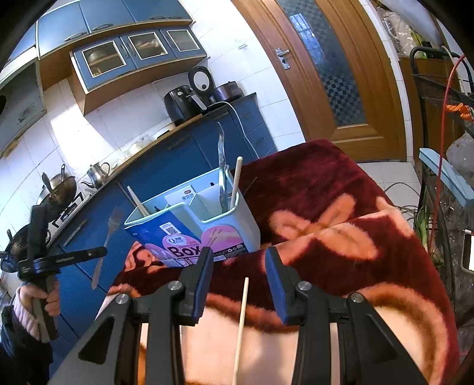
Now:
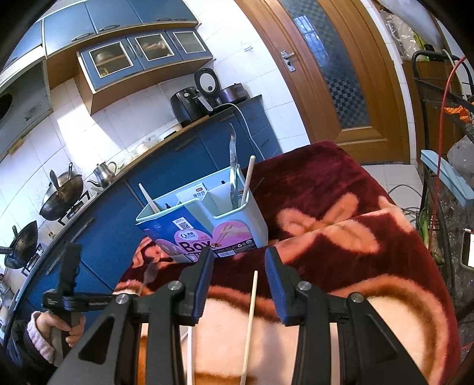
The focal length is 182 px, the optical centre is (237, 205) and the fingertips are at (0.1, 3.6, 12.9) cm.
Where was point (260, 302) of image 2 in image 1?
[250, 311]
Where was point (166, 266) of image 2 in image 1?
[157, 271]
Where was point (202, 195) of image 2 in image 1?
[191, 198]
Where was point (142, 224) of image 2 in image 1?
[130, 228]
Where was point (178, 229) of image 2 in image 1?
[166, 234]
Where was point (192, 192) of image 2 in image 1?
[180, 194]
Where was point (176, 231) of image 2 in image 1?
[163, 236]
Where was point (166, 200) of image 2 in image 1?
[154, 203]
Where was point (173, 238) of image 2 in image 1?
[161, 243]
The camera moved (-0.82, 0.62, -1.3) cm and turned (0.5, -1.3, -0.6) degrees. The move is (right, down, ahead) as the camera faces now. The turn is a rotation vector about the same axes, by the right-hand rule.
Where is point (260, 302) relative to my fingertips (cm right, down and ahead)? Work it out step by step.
In image 1: (250, 311)
Lens distortion: too large to triangulate
Depth by eye ≈ 18.5 cm
Right of the camera ≈ 2.6 cm
Down from the camera ≈ 11.0 cm
From the fingertips = (right, down, depth) - fingertips = (2.6, 11.0, 18.5) - (0.1, 3.6, 12.9) = (2.5, 7.4, 5.6) cm
Is that point where the fingertips would close? no
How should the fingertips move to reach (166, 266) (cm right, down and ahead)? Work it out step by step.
In image 1: (157, 271)
Lens distortion: too large to triangulate
Depth by eye ≈ 31.9 cm
Right of the camera ≈ -13.8 cm
Down from the camera ≈ 11.9 cm
From the fingertips = (right, down, depth) - fingertips = (-13.8, 11.9, 31.9) - (0.1, 3.6, 12.9) = (-13.9, 8.3, 19.0) cm
Is that point where the fingertips would close? no
